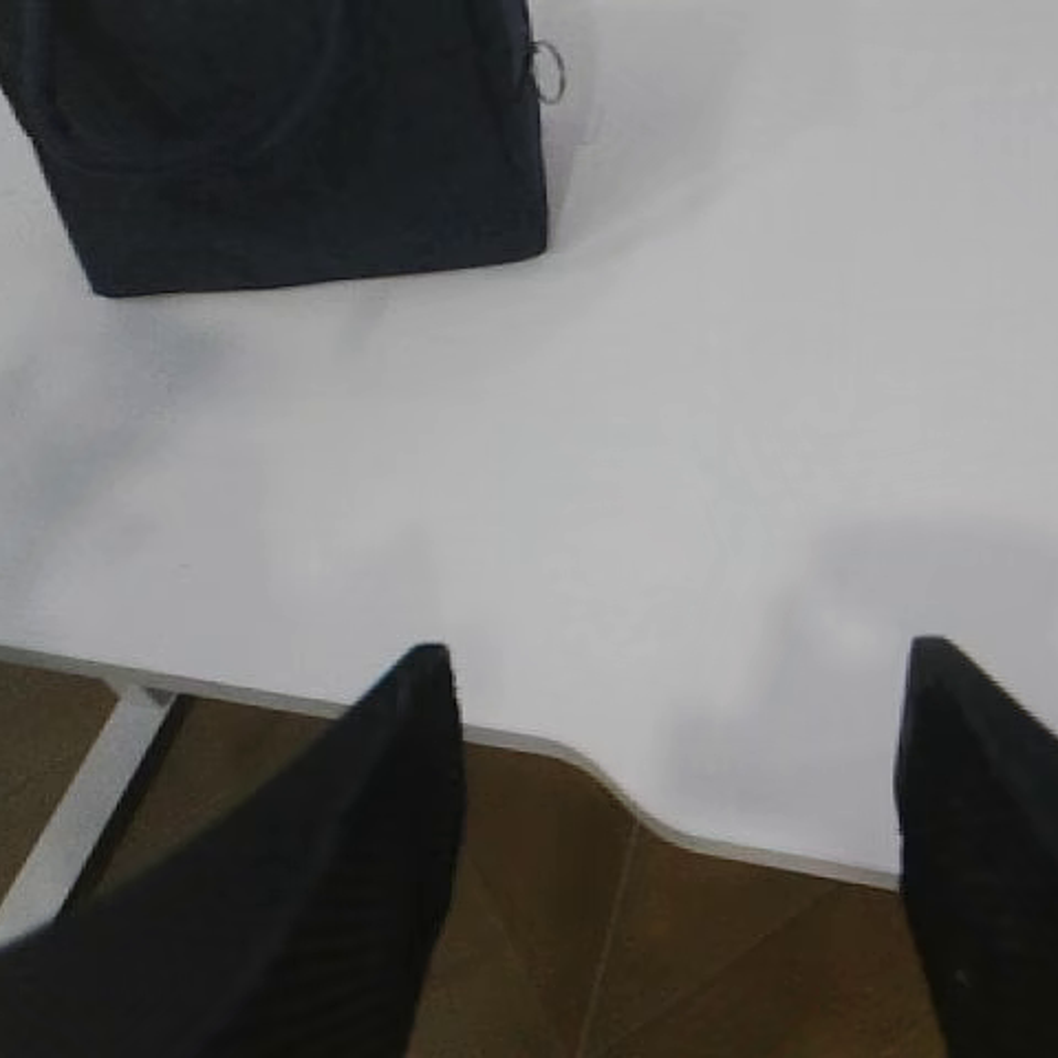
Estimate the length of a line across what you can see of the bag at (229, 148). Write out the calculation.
Real span ≈ 21.8 cm
Endpoints: (36, 148), (538, 148)
Span in the image = 538 - 36 = 502 px
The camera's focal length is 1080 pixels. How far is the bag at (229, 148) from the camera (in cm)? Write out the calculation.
Distance = focal length * real span / span in the image = 1080 * 21.8 / 502 = 46.9 cm
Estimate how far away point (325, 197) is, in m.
0.509
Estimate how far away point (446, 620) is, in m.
0.429
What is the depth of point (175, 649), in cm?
42.8
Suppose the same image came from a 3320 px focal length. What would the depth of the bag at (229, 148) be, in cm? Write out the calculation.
Distance = focal length * real span / span in the image = 3320 * 21.8 / 502 = 144.2 cm
